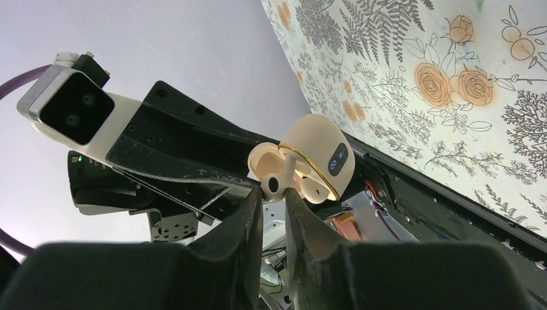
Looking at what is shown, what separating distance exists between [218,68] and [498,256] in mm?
747

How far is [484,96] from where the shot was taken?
182 millimetres

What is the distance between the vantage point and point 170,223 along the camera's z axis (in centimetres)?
32.1

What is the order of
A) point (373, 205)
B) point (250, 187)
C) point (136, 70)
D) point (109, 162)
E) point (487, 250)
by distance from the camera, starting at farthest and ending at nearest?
point (136, 70) > point (373, 205) > point (109, 162) > point (250, 187) > point (487, 250)

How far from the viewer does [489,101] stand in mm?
180

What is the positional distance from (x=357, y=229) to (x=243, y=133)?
819 mm

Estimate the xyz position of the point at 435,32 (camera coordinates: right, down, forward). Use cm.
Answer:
(11.1, -8.8, 19.3)

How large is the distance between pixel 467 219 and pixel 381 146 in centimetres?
14.3

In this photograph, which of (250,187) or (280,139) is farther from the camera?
(280,139)

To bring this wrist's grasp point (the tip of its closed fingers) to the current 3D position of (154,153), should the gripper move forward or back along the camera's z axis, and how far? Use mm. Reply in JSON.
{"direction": "forward", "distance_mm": 44}

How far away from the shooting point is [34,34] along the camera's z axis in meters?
0.621

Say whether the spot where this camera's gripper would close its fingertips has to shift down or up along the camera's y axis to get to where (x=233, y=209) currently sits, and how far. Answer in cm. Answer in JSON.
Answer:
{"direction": "down", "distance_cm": 2.3}

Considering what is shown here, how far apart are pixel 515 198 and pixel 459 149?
0.053 metres

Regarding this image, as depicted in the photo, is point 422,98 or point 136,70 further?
point 136,70

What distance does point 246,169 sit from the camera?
0.233 m

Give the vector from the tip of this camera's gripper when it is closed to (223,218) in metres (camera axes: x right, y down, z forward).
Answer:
(-0.041, 0.030, 0.072)

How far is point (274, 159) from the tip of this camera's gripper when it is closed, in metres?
0.018

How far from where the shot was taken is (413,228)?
1.371ft

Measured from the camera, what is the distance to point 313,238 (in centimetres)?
7.9

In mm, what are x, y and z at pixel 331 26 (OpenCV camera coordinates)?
(68, -161, 341)

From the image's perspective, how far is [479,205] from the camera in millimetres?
251

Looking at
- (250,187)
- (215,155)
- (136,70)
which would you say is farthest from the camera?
(136,70)

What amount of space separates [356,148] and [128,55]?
1.896ft

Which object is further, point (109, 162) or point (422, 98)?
point (422, 98)

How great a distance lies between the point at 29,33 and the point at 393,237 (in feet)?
2.969

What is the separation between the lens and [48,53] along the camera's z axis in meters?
0.637

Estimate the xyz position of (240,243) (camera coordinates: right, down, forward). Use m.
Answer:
(-0.009, 0.023, 0.075)
